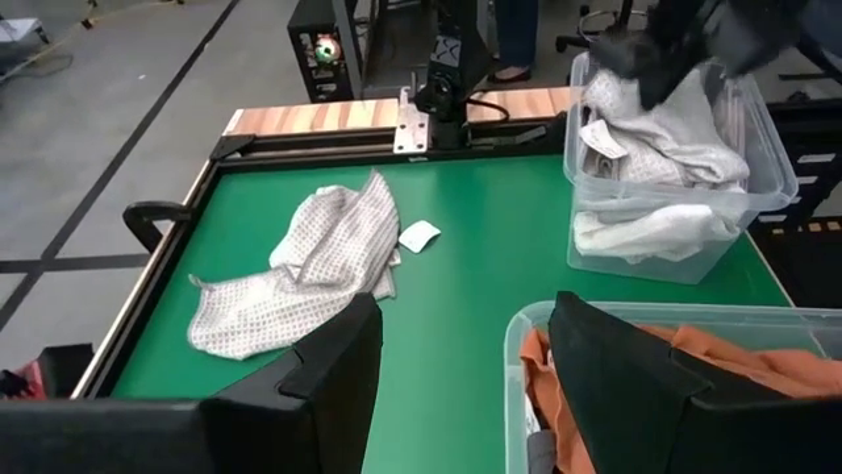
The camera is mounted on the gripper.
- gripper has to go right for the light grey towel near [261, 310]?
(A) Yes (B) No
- B
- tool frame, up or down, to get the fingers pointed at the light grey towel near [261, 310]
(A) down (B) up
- A
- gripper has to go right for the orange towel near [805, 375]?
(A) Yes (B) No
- A
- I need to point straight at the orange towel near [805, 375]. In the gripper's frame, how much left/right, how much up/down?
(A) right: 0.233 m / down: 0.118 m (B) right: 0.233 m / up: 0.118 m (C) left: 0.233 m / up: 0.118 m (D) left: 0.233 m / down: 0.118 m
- A
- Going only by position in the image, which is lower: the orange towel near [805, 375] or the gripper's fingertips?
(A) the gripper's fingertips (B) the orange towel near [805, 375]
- B
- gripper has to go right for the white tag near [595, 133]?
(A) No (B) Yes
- B
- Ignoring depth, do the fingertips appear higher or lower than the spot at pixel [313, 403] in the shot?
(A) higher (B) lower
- A
